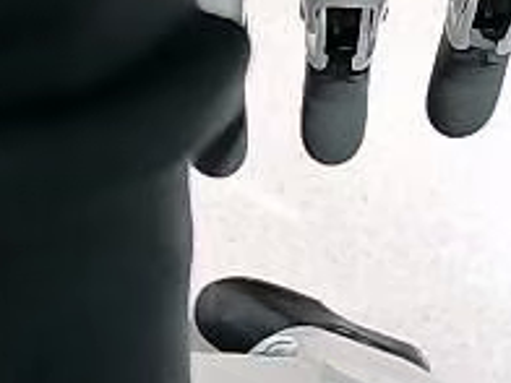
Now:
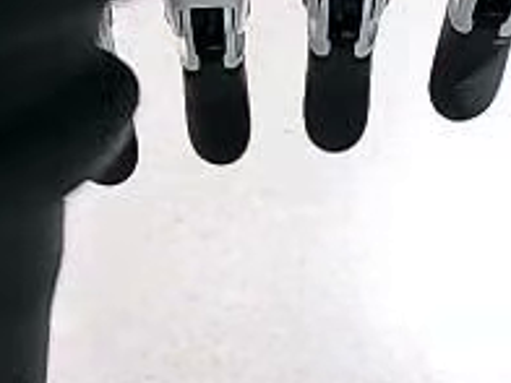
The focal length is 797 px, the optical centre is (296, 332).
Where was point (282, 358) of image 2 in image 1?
[502, 274]
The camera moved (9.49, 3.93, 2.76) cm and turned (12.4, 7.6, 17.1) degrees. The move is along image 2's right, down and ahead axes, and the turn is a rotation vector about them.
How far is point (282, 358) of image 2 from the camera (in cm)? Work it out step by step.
In image 1: (502, 274)
Lens distortion: small
Without the rotation = (502, 274) rotated by (-12.4, -7.6, -17.1) degrees = (394, 403)
Disparity in x = 394 - 282 = 112 px
Pixels from centre = 394 - 296 = 98 px
Depth = (focal length · move right - pixels from centre · move ahead) / disparity = (797 · 9.49 - 98 · 2.76) / 112 = (7563.53 - 270.48) / 112 = 7293.05 / 112 = 65.1 cm
